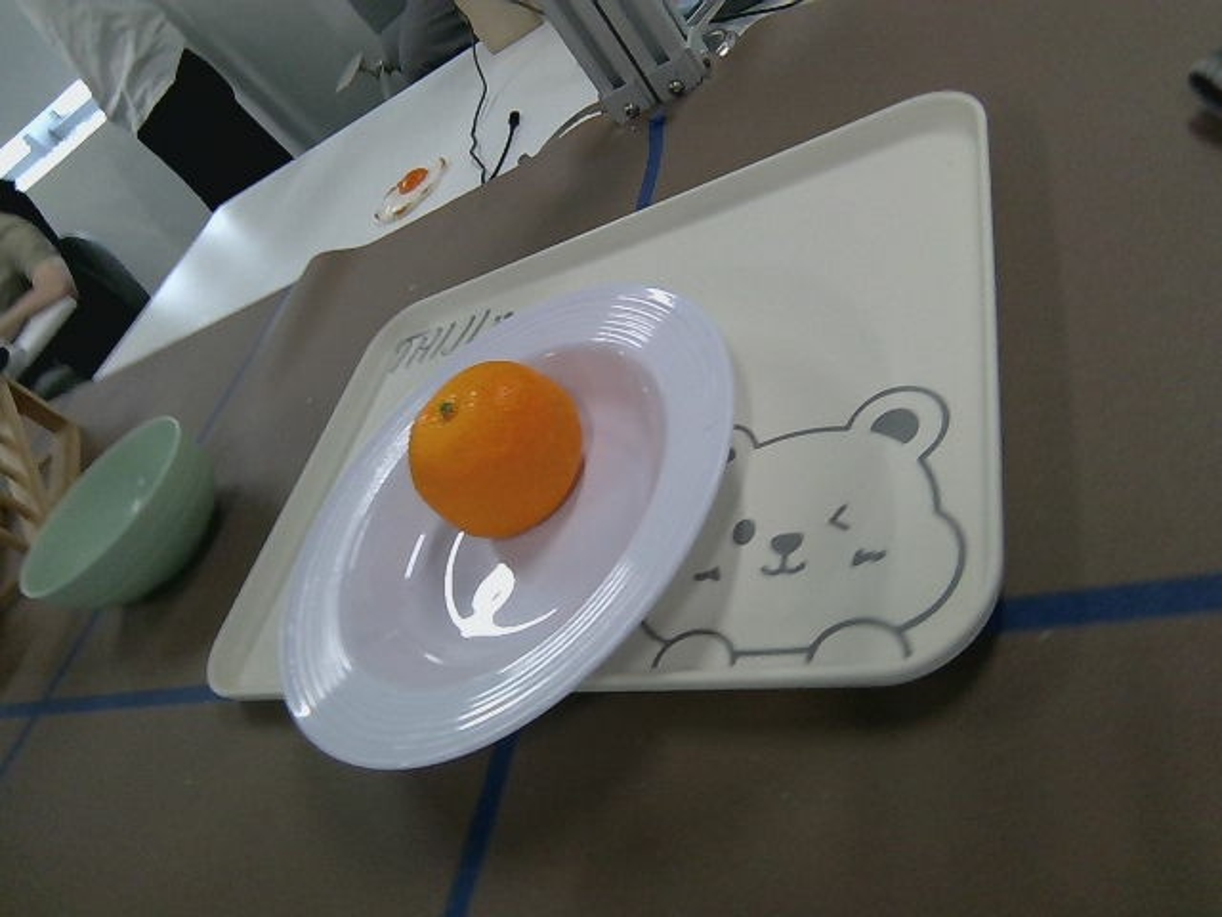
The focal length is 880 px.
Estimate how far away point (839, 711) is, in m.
0.256
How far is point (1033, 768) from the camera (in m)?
0.219
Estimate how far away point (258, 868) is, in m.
0.357
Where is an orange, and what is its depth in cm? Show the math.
Pixel: (493, 447)
Edges: (436, 511), (560, 386)
Apparent span = √((560 - 436)² + (511 - 386)²) = 176 px
Actual span ≈ 7.4 cm
Distance = focal length × actual span / apparent span = 880 × 7.4 / 176 = 37.0 cm
